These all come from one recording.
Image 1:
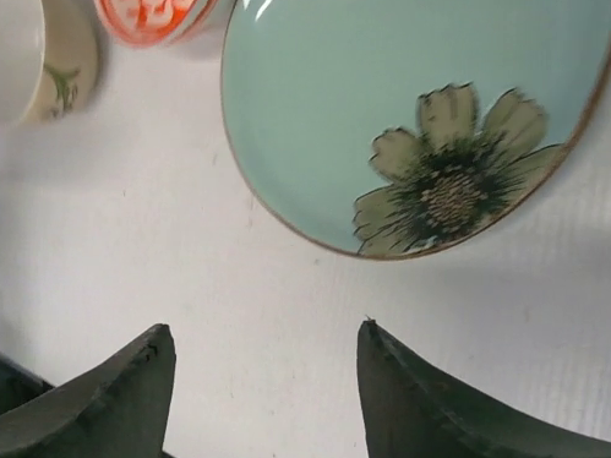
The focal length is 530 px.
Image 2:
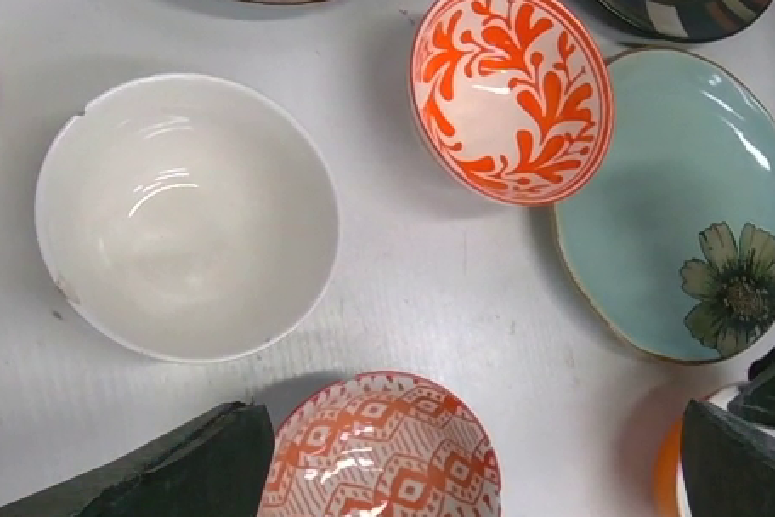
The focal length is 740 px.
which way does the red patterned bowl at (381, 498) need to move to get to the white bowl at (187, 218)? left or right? left
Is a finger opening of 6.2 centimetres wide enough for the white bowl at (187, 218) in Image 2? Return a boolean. False
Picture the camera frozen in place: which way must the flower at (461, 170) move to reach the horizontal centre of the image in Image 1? left
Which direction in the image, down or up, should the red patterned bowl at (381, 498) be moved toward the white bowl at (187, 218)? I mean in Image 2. up
